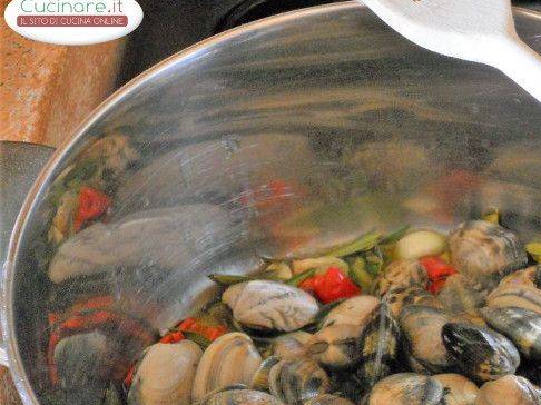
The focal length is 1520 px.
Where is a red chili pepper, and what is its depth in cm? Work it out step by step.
Location: (331, 285)
Opposite edges: (298, 284), (361, 289)
Span in the image = √((361 − 298)² + (289 − 284)²) = 63 px
True span ≈ 2.5 cm
Distance = focal length × true span / span in the image = 1520 × 2.5 / 63 = 60.3 cm
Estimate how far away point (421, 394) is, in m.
0.498
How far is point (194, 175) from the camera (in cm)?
58.5
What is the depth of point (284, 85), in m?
0.573
